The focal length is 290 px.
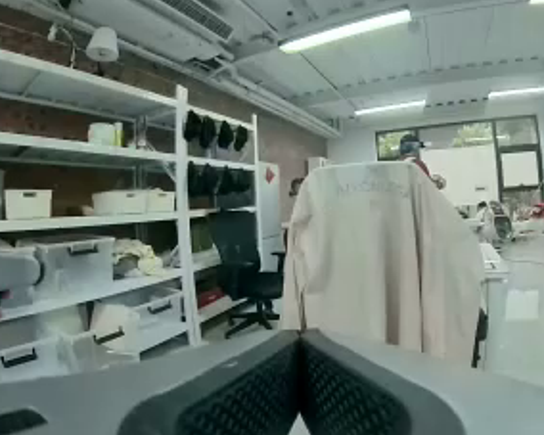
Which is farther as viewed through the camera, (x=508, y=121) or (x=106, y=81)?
(x=508, y=121)

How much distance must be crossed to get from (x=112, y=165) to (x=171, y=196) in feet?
2.473

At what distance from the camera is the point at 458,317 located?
55.5 centimetres

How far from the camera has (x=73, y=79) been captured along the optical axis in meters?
1.506

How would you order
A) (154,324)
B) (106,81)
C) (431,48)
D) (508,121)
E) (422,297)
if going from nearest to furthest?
(422,297), (106,81), (154,324), (431,48), (508,121)

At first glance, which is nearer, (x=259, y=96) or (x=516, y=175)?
(x=259, y=96)

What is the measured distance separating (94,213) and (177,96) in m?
1.065

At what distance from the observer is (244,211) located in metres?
2.714

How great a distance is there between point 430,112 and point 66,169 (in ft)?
18.630

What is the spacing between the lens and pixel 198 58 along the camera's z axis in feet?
9.178

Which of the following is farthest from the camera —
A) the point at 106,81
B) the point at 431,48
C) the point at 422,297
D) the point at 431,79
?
the point at 431,79

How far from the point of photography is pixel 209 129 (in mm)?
2349

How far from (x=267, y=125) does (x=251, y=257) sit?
8.850 feet

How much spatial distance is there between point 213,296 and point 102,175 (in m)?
1.426

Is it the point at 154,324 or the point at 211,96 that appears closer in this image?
the point at 154,324

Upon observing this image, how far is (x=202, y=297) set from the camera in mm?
2549

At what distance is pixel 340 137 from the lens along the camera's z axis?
560.8 centimetres

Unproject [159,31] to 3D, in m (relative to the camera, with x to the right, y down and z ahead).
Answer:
(-1.050, -1.637, 2.247)

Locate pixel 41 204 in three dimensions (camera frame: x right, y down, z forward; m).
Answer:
(-1.245, -0.047, 1.371)

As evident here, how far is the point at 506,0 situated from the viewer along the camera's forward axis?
161.7 centimetres

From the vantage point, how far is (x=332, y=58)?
348.8 cm

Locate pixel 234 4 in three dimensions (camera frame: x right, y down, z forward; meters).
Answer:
(-0.401, -1.992, 2.329)

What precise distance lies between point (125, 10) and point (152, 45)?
562 millimetres
